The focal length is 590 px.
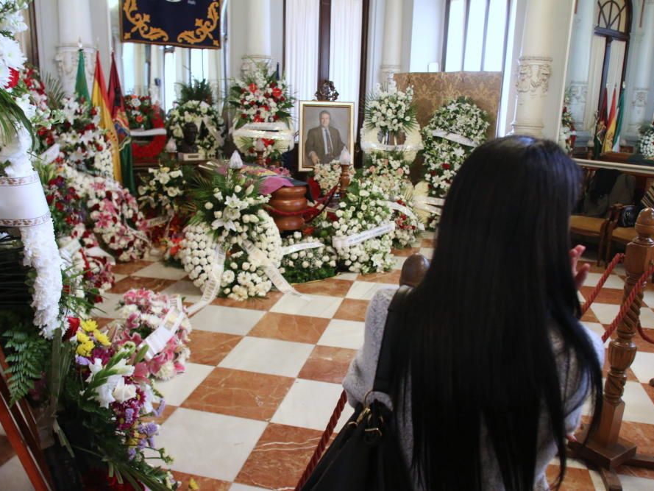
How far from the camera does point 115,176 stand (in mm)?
6655

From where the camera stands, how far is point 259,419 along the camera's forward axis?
317cm

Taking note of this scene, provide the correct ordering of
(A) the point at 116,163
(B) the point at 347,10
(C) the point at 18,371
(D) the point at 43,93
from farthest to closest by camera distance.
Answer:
(B) the point at 347,10 → (A) the point at 116,163 → (D) the point at 43,93 → (C) the point at 18,371

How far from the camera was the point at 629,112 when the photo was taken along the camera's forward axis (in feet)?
26.4

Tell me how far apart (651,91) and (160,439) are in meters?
7.64

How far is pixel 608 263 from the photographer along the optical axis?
21.4 feet

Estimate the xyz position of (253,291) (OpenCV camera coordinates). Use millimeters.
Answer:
(-629, 390, 5052)

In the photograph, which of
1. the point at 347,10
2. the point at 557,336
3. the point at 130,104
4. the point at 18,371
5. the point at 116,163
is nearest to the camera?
the point at 557,336

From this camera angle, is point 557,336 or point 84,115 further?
point 84,115

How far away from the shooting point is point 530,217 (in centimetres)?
107

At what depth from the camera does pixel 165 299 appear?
4.05m

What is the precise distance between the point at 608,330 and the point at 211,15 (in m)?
7.06

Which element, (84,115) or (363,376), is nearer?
(363,376)

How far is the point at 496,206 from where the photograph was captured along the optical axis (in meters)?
1.08

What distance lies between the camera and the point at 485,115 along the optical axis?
25.8 ft

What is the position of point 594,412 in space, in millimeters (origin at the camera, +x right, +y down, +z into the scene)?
(580, 363, 1292)

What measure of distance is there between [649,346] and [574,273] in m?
3.81

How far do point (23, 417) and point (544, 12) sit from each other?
724 cm

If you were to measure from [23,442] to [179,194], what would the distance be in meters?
4.80

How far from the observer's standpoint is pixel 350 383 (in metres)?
1.38

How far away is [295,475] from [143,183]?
5.39 meters

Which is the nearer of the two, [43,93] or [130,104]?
[43,93]

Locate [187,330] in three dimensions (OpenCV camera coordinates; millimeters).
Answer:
(-946, 581, 4018)
